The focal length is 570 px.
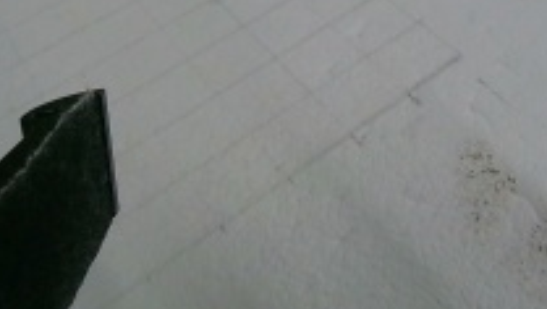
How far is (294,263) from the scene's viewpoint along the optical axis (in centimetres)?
15.5

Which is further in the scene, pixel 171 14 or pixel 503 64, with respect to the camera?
pixel 171 14

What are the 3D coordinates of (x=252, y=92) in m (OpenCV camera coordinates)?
(-0.007, -0.020, 0.185)

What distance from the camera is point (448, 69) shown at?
7.18 inches

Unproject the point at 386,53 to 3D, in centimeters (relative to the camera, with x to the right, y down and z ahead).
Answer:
(3.8, -3.4, 18.8)

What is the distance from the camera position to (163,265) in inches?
6.22

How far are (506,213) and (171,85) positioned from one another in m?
0.110

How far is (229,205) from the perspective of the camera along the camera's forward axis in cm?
16.6

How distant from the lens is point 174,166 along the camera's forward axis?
17.4 centimetres

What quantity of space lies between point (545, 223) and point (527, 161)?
0.76 inches

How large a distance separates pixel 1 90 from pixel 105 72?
0.037 metres

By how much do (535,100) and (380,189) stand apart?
0.057 meters

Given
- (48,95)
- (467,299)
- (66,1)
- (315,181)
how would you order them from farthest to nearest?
1. (66,1)
2. (48,95)
3. (315,181)
4. (467,299)

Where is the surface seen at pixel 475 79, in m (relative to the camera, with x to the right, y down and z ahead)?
(0.064, -0.024, 0.179)

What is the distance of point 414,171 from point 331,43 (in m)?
0.055

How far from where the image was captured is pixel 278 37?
0.196 meters

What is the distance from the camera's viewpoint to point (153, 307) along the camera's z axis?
15.3cm

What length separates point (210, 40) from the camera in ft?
0.652

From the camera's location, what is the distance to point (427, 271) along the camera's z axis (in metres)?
0.150

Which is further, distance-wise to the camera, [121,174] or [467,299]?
[121,174]

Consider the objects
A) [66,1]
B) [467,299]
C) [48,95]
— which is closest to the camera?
[467,299]

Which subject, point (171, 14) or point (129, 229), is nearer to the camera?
point (129, 229)
